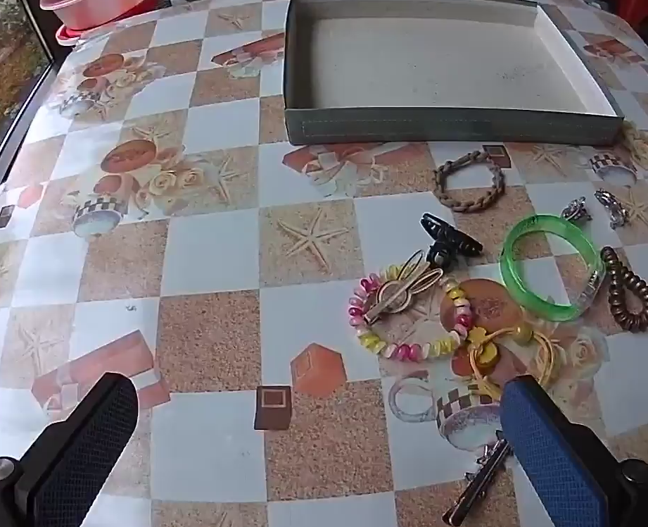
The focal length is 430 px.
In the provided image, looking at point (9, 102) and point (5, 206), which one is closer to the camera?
point (5, 206)

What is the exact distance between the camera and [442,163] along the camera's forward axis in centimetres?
31.4

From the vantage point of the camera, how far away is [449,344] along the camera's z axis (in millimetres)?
232

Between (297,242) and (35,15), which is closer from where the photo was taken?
(297,242)

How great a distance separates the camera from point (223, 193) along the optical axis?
0.309 meters

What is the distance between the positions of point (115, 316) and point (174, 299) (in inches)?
1.72

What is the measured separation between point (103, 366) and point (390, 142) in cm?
26.3

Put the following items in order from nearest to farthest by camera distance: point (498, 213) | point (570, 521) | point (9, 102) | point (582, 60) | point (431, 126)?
point (570, 521) → point (498, 213) → point (431, 126) → point (582, 60) → point (9, 102)

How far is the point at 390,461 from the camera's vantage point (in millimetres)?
211

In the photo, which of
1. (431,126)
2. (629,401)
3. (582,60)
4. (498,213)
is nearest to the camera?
(629,401)

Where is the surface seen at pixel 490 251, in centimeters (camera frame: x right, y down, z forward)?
(11.0, -0.7, 27.4)

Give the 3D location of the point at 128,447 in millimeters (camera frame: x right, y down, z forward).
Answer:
(-113, 107, 218)

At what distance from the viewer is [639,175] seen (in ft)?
0.997

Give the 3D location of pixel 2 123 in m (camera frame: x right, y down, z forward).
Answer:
(-0.931, -0.399, 0.956)

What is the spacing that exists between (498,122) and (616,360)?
0.639 feet

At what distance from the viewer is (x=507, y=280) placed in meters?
0.256

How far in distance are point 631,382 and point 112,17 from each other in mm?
1351

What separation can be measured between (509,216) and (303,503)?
0.229 metres

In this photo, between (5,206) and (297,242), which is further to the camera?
(5,206)

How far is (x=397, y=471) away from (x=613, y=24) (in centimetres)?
63.0

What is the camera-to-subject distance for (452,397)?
8.92 inches

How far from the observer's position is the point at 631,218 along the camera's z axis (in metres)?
0.282

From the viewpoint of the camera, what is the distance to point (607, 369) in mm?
225
